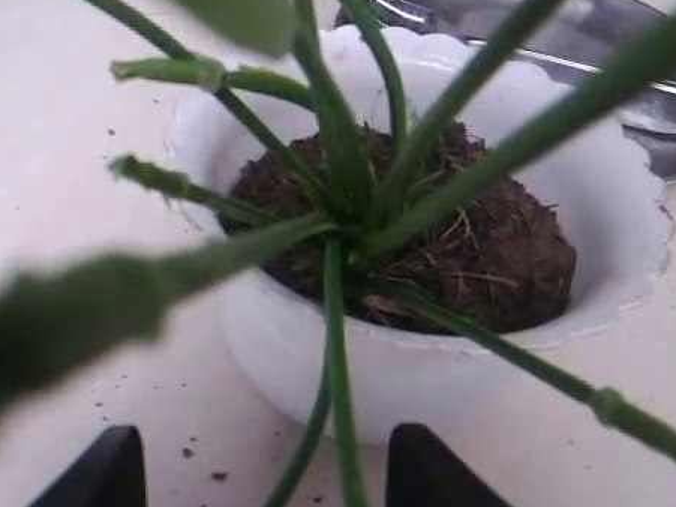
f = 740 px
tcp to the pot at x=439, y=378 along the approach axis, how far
Approx. 1.9 inches.
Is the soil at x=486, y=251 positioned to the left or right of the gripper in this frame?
Confirmed: right.
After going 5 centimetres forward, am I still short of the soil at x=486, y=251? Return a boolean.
true
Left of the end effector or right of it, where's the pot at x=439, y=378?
From what I can see, right.
